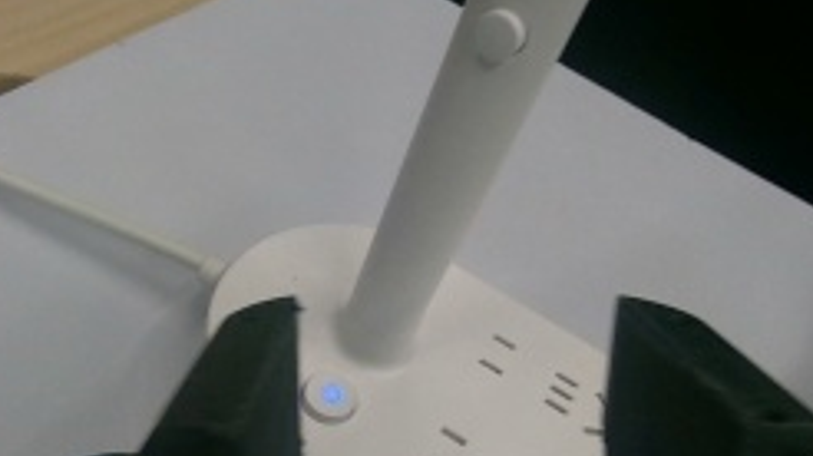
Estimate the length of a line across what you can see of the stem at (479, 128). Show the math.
Physical span ≈ 2.0 cm
Opposite edges: (427, 101), (509, 143)
Span in the image = √((509 − 427)² + (143 − 101)²) = 92 px
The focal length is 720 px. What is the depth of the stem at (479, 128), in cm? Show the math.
Distance = focal length × physical span / span in the image = 720 × 2.0 / 92 = 15.7 cm
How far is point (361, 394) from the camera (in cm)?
21.2
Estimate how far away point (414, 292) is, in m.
0.197
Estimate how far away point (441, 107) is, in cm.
15.6
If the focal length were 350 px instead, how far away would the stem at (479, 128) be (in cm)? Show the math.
Distance = focal length × physical span / span in the image = 350 × 2.0 / 92 = 7.6 cm
